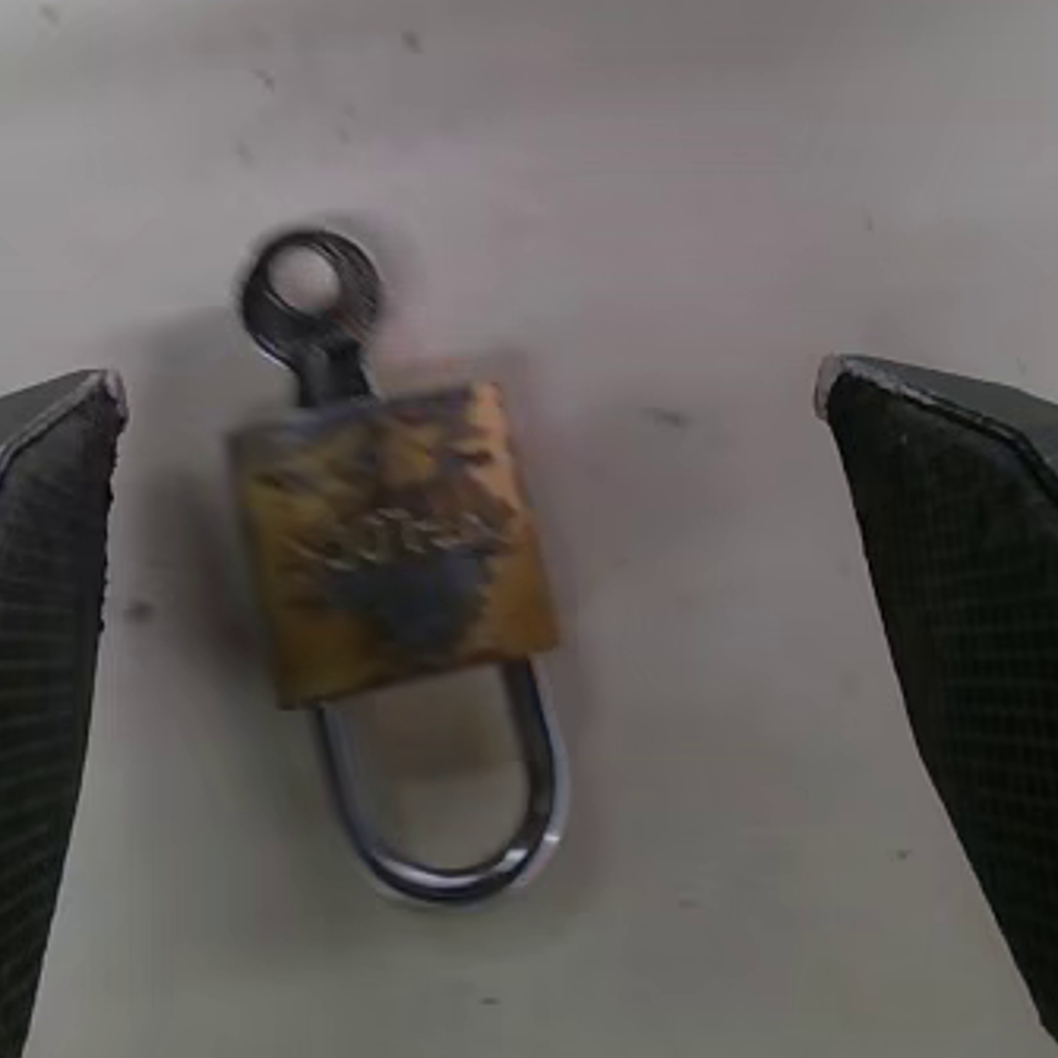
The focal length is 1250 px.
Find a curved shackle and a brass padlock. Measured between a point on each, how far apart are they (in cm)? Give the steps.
Curved shackle: pixel (317, 342), depth ~ 11.2 cm
Brass padlock: pixel (386, 513), depth ~ 10.1 cm
Difference across the image ~ 1.5 cm
Depth difference = 11.2 - 10.1 = 1.1 cm
Total distance = sqrt(difference across the image**2 + depth difference**2) = sqrt(1.5**2 + 1.1**2) = 1.9 cm
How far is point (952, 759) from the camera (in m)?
0.083
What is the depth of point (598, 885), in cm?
9.8
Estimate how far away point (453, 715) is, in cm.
10.6
